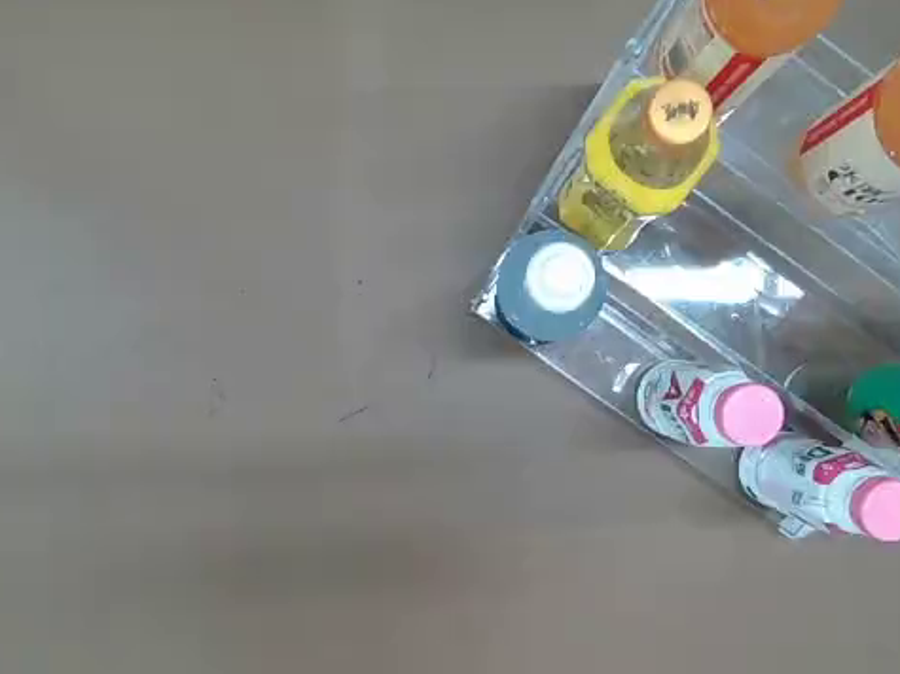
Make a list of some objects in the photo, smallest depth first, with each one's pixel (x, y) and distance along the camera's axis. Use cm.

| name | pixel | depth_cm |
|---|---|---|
| yellow bottle | [648, 150] | 34.4 |
| blue bottle white cap | [550, 284] | 42.2 |
| white bottle pink cap | [751, 413] | 44.9 |

